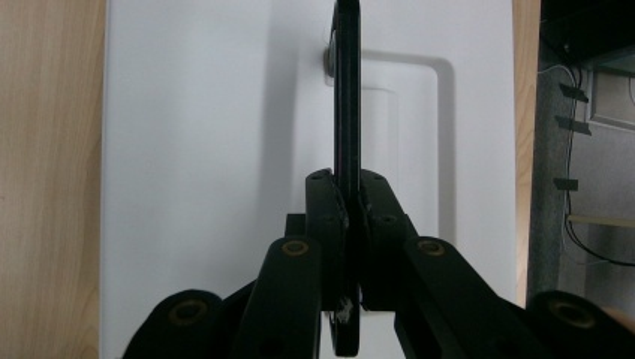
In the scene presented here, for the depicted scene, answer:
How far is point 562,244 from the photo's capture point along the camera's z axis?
1.265 meters

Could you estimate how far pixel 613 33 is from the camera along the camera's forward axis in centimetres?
107.6

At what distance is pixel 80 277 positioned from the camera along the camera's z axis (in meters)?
0.255

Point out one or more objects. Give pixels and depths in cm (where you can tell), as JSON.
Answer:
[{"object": "thin handle", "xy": [345, 112], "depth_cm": 8.9}, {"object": "white lid", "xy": [210, 150]}]

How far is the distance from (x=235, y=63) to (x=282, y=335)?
142 mm

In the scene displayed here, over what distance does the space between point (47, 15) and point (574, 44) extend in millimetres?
1536

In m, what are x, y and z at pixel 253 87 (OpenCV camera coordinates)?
(-0.031, -0.046, 0.162)

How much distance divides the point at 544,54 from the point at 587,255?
2.689ft

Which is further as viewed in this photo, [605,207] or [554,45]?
[605,207]

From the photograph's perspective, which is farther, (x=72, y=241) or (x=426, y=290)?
(x=72, y=241)

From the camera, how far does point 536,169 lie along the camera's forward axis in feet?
4.006

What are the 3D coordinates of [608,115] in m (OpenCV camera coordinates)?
(1.209, -0.262, 1.339)

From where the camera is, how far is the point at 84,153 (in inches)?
10.06

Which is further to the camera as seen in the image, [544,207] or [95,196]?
[544,207]

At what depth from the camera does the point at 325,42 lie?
171mm

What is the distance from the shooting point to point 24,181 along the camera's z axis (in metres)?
0.244

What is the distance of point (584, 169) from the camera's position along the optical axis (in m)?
1.302

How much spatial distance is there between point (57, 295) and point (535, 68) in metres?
0.554
